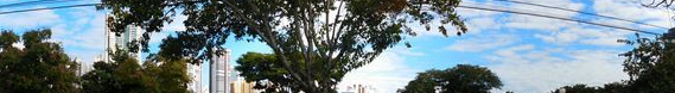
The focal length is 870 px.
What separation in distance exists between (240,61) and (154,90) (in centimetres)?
245

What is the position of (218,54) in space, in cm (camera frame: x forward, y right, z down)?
(1660, -229, 15)

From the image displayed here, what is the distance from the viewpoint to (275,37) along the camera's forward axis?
16.0 m

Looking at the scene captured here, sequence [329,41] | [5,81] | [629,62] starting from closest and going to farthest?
[5,81]
[329,41]
[629,62]

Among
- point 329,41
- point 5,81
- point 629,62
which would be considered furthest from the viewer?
point 629,62

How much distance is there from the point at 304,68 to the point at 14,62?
532 cm

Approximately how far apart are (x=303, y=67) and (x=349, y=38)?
1000 millimetres

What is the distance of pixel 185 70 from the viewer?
15.8 meters

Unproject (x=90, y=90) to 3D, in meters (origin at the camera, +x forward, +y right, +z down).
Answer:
(14.08, -4.12, 0.73)

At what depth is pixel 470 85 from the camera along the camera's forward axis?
62.4 feet

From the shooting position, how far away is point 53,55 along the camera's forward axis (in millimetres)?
13992

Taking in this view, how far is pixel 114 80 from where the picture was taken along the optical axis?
14486 millimetres

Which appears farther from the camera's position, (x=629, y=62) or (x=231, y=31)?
(x=629, y=62)

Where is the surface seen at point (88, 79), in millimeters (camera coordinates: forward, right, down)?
(14135, -4176, 549)

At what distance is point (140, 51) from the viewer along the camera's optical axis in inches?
619

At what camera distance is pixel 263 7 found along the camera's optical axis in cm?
1562

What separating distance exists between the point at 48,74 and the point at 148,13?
2.05 m

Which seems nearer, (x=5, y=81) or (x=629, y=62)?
(x=5, y=81)

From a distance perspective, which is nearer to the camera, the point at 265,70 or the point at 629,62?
the point at 265,70

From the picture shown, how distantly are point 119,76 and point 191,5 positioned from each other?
1.95 metres

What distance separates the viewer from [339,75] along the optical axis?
15964mm

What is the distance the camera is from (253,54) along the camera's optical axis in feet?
56.3

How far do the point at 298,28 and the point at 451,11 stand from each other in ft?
9.43
